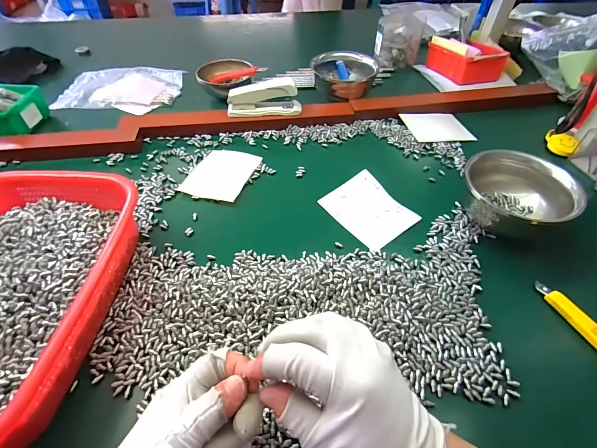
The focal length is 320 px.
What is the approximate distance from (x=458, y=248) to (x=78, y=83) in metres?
0.790

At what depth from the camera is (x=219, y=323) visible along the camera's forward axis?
31.7 centimetres

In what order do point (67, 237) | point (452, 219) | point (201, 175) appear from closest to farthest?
point (67, 237)
point (452, 219)
point (201, 175)

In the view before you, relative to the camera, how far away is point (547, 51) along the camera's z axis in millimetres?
603

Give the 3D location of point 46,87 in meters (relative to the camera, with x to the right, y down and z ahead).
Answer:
(-0.562, -0.305, 0.719)

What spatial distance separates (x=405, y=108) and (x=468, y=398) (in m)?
0.478

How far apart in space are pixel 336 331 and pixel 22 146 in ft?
1.985

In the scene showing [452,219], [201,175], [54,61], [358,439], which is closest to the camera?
[358,439]

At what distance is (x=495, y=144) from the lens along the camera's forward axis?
574 millimetres

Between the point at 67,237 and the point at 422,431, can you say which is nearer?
the point at 422,431

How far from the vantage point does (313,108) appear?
574mm

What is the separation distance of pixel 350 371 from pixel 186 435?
0.105 m

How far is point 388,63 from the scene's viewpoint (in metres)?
0.736

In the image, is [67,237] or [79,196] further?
[79,196]

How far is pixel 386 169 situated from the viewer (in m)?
0.505

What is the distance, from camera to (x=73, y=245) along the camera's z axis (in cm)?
34.6

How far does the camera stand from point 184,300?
336mm

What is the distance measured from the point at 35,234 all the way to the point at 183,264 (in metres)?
0.159

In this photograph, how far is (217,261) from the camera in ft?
1.254

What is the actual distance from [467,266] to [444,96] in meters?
0.383

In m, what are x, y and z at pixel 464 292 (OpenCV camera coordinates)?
(0.182, 0.075, 0.353)

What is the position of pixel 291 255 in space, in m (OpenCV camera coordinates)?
(-0.008, 0.038, 0.389)

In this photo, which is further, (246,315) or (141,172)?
(141,172)
